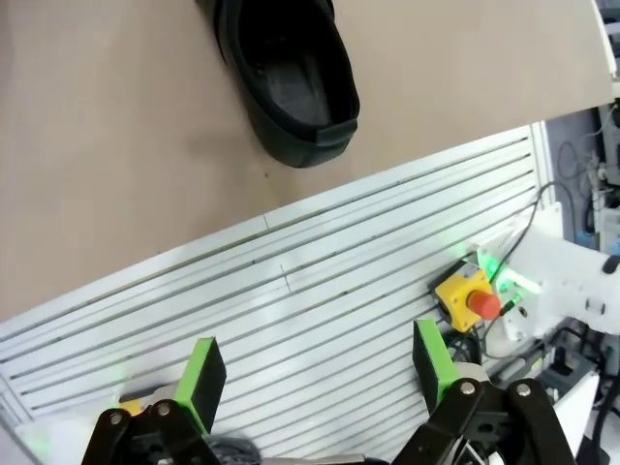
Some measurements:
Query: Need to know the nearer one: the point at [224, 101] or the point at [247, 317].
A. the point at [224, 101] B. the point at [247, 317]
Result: A
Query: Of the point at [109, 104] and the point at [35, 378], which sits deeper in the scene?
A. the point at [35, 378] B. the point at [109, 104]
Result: A
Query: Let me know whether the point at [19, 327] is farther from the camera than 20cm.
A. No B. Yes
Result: B
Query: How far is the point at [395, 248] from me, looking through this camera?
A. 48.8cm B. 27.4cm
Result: A
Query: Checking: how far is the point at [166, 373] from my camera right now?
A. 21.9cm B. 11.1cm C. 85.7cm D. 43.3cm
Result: D
